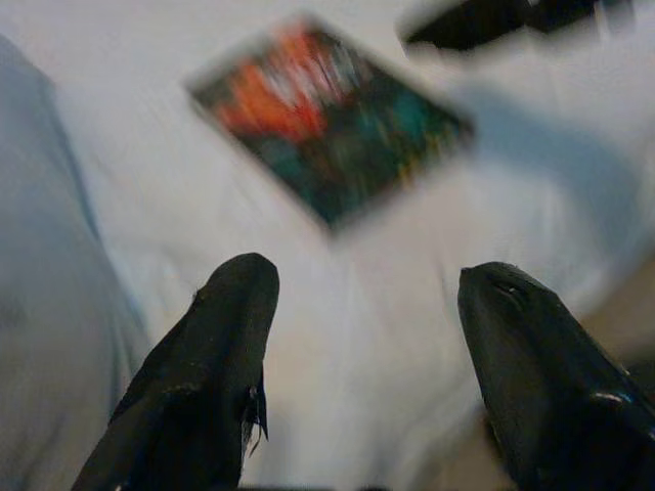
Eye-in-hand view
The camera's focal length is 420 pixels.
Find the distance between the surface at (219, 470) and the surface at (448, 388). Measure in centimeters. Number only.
23.7
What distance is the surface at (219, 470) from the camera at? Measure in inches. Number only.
2.7
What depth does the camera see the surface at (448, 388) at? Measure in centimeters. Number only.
27.7
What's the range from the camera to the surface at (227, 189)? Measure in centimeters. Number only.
30.7
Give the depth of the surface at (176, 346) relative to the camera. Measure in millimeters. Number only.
68
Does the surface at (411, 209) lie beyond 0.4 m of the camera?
no
